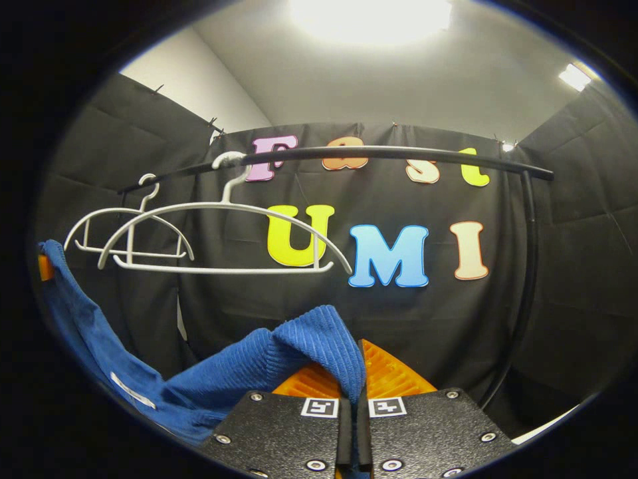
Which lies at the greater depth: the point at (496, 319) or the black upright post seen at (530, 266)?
the point at (496, 319)
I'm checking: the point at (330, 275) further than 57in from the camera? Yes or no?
no
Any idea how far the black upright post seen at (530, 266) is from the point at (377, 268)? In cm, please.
approx. 66.1cm
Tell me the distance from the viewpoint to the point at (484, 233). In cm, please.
approx. 73.4cm
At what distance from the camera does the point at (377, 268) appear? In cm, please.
approx. 82.1cm
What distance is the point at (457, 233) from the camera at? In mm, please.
approx. 767mm
